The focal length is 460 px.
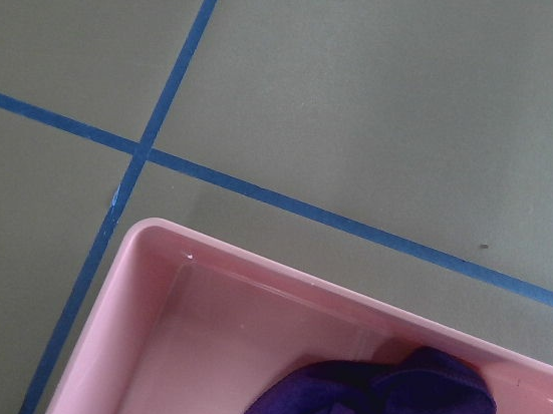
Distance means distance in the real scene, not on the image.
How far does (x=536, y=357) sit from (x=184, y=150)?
297mm

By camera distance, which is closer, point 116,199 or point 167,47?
point 116,199

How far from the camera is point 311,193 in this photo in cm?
34.4

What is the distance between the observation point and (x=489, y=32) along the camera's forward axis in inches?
14.78

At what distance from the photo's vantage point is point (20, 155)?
0.344m

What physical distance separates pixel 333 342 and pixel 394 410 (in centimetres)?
5.8

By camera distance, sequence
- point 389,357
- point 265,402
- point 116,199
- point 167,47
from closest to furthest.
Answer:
point 265,402, point 389,357, point 116,199, point 167,47

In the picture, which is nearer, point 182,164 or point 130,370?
point 130,370

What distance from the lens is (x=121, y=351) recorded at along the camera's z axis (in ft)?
0.901

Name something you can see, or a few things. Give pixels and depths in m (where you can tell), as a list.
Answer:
- pink bin (275,278)
- purple cloth (374,408): 0.295 m

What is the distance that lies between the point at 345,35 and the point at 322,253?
176 mm

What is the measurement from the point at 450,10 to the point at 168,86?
236mm

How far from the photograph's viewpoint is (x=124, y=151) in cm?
34.7

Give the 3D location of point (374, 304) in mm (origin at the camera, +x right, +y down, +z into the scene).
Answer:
(49, 48, 228)

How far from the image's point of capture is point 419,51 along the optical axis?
370 mm

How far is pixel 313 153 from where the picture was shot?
13.79 inches

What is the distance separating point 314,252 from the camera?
33.5 centimetres

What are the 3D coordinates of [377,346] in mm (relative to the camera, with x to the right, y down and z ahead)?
(71, 97, 319)
